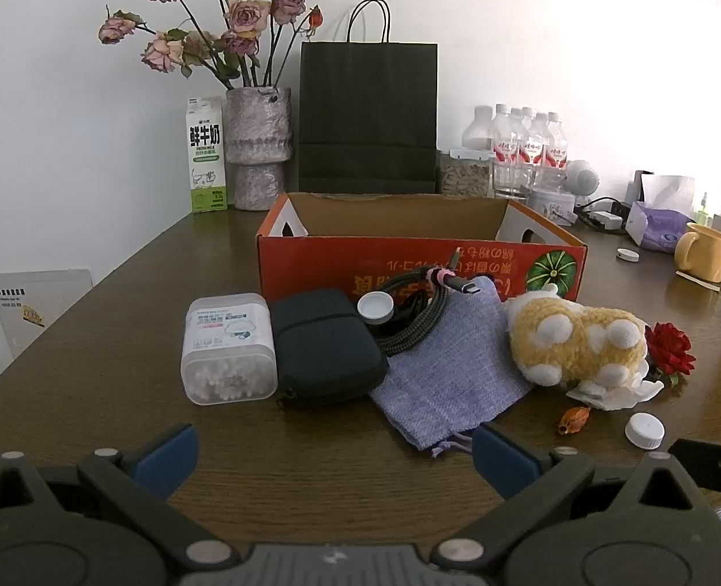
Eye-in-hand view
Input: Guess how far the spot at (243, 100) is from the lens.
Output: 71.8cm
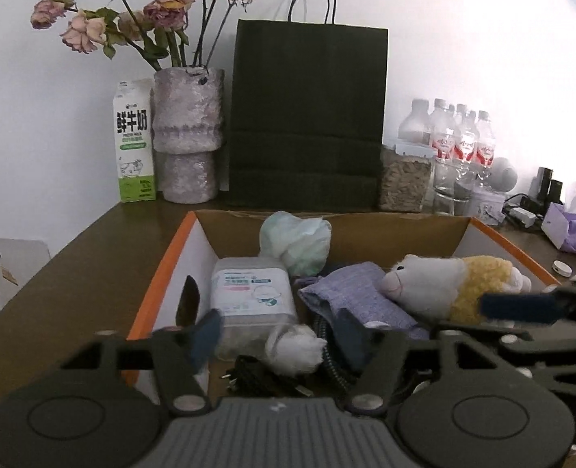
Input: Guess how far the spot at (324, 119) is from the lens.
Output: 46.8cm
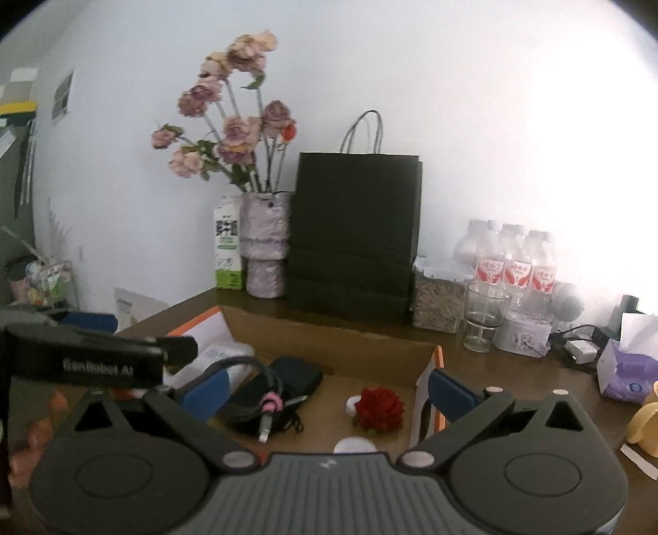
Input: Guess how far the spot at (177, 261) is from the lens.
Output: 93.8cm
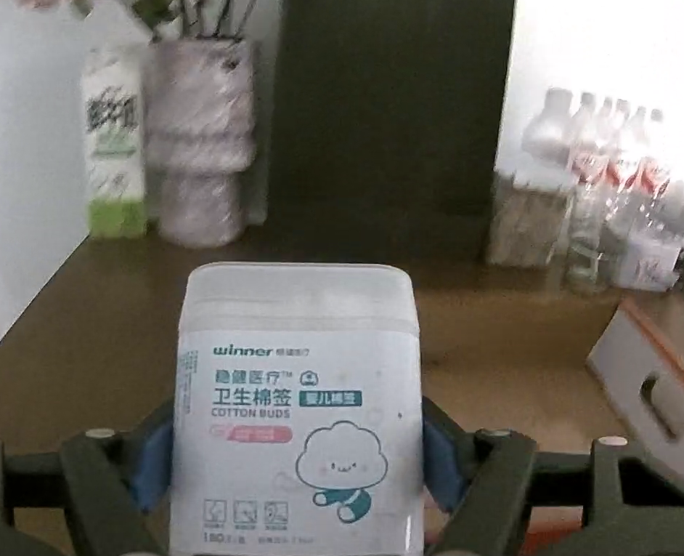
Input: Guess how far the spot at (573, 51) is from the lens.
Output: 64.3cm
